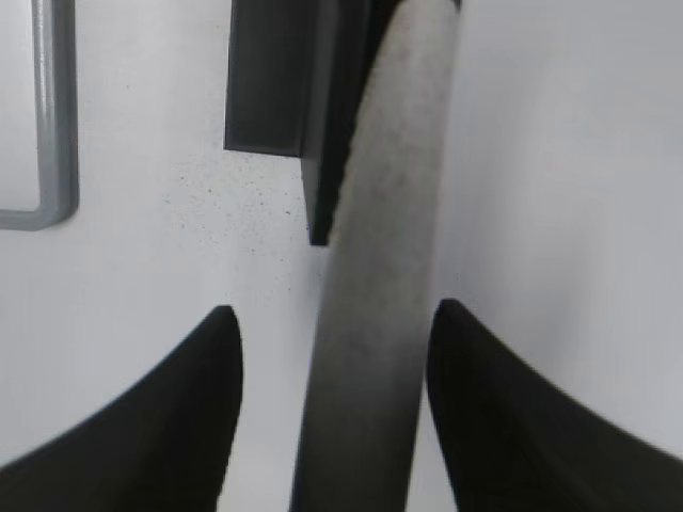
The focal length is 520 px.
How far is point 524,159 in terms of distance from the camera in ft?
0.71

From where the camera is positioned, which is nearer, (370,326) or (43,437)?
(370,326)

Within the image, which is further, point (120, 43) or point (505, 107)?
point (505, 107)

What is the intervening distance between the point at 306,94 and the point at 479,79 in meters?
0.07

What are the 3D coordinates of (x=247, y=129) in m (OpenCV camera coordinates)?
(-0.037, -0.041, 0.200)

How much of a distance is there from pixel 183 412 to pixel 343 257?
0.03 m

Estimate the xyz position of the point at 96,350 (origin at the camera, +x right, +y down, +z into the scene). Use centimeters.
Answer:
(-10.5, 4.9, 22.5)

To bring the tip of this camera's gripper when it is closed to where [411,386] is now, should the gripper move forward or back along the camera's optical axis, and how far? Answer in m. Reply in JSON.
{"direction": "back", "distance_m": 0.041}

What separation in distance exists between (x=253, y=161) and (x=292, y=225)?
3.1 centimetres

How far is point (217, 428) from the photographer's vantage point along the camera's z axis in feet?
0.32

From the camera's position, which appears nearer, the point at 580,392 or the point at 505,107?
the point at 505,107

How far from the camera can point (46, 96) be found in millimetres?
187

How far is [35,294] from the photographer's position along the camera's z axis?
0.21 m

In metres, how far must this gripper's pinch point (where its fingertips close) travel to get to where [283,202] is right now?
0.10

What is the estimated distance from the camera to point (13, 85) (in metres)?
0.18

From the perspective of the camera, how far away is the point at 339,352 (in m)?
0.08

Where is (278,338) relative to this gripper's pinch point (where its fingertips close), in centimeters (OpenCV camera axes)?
(-2.8, 2.0, 11.1)

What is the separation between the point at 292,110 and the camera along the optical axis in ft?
0.65

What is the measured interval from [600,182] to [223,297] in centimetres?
16.7

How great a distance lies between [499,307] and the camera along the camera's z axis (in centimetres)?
23.8

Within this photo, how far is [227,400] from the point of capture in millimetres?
105

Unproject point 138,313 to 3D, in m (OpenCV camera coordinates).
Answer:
(-0.086, 0.032, 0.221)

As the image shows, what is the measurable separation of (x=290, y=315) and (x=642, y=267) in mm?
160

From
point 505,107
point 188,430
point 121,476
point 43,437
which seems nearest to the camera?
point 121,476

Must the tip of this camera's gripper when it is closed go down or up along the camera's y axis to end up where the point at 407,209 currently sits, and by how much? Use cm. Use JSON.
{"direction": "up", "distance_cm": 2.9}

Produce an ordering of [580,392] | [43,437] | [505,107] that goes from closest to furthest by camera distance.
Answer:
[505,107] < [43,437] < [580,392]

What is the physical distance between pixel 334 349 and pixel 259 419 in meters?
0.18
